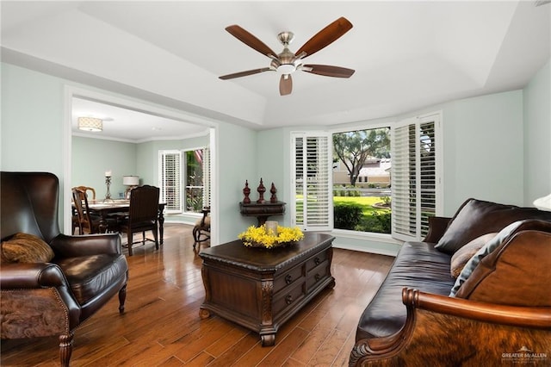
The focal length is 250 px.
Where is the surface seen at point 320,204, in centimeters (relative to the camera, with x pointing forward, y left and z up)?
(455, -83, -39)

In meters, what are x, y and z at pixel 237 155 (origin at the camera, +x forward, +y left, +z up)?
(4.54, 0.70, 0.51)

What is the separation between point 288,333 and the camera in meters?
1.96

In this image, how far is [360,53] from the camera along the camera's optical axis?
8.79 ft

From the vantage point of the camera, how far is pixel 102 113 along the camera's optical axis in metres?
4.88

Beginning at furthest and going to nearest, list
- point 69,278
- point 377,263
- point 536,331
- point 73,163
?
point 73,163 > point 377,263 > point 69,278 > point 536,331

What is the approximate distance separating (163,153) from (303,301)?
651 cm

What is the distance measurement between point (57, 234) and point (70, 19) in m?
1.85

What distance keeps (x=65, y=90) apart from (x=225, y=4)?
185cm

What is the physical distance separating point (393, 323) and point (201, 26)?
265cm

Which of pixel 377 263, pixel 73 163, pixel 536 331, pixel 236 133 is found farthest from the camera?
pixel 73 163

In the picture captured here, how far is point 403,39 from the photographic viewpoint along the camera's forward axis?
2.41 m

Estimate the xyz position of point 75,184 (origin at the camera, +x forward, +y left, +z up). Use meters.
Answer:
(6.46, 5.25, -0.03)

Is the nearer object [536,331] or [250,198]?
[536,331]

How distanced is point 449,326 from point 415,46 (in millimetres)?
2628

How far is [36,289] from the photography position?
4.99 feet

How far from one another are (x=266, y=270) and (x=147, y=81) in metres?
2.44

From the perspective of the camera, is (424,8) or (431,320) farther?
(424,8)

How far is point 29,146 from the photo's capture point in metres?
2.27

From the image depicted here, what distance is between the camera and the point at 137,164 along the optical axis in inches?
303

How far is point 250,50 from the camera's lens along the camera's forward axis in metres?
2.61

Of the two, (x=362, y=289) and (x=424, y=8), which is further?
(x=362, y=289)

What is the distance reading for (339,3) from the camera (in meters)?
1.95
